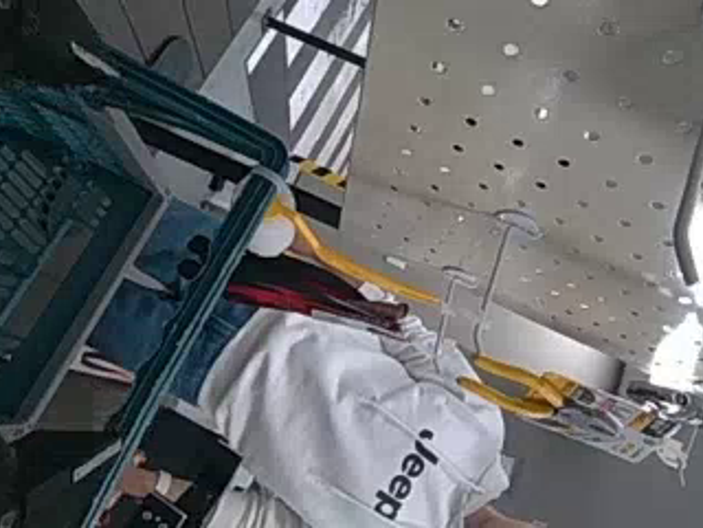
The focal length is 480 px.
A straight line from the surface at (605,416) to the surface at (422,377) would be 516 millimetres long.
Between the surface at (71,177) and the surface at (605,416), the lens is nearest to the surface at (71,177).
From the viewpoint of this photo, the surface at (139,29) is 492 millimetres away.
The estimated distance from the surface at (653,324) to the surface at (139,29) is 567 millimetres.
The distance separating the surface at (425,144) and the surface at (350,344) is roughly 648 millimetres.
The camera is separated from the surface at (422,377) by 956 millimetres.
